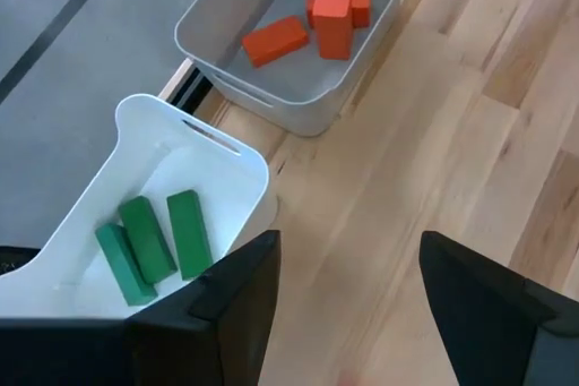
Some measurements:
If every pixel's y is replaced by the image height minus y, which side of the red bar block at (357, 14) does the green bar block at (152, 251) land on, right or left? Left
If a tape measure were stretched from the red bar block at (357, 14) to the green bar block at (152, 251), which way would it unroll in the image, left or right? Left
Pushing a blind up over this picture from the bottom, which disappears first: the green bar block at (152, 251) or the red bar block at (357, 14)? The green bar block
